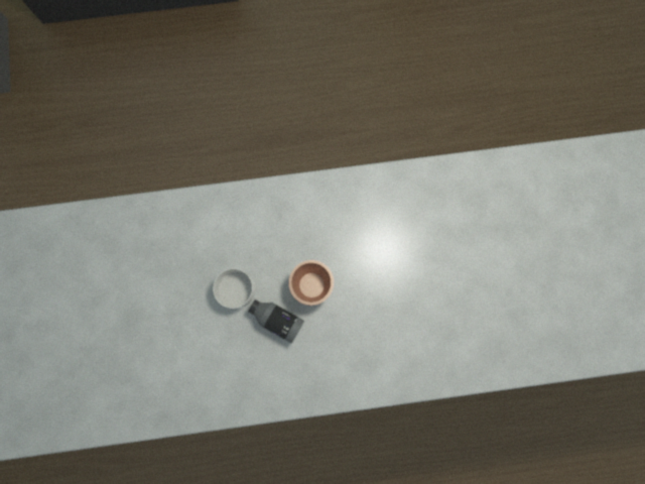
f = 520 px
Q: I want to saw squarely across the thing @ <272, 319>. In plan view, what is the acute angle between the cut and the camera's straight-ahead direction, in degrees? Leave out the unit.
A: 29
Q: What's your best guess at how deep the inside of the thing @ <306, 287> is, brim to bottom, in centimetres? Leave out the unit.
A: 6.5
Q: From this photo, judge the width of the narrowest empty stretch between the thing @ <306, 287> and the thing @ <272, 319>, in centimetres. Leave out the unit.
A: 3.0
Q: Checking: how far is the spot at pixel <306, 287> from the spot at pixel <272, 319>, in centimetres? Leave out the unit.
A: 10.7
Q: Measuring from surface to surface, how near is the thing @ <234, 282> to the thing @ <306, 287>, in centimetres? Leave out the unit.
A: 7.4
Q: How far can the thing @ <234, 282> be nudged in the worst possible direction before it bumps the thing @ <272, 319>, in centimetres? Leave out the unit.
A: 0.7
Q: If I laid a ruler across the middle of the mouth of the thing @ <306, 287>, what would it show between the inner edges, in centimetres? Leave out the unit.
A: 7.9
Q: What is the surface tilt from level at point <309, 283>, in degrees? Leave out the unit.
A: 0
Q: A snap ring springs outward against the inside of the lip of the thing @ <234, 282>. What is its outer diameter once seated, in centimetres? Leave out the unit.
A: 7.7
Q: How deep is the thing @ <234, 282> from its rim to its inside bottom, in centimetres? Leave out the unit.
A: 4.5
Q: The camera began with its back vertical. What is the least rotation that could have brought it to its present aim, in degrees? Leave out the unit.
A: 80
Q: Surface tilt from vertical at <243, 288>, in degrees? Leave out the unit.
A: 90
